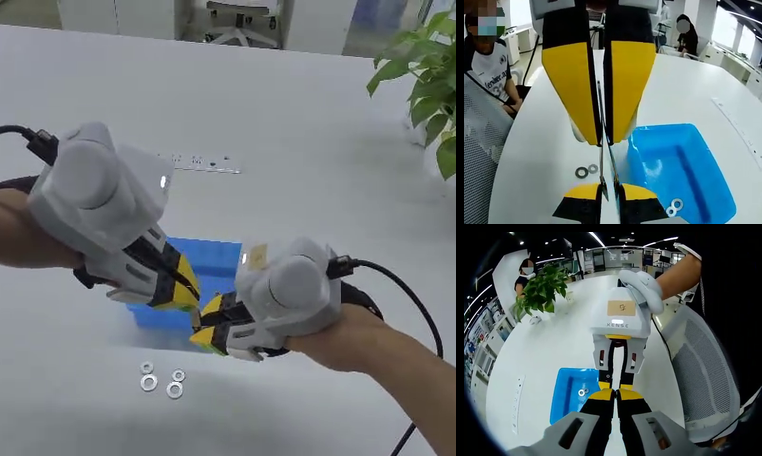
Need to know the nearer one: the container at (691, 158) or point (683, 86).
The container at (691, 158).
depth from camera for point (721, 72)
28.3 in.
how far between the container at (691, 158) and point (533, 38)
181.7 in.
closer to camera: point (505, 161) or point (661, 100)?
Point (505, 161).
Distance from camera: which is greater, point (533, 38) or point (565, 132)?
Point (533, 38).
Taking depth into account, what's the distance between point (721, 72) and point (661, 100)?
29.5 in.
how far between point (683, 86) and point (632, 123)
17.8 in.
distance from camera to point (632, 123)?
2.5 in.
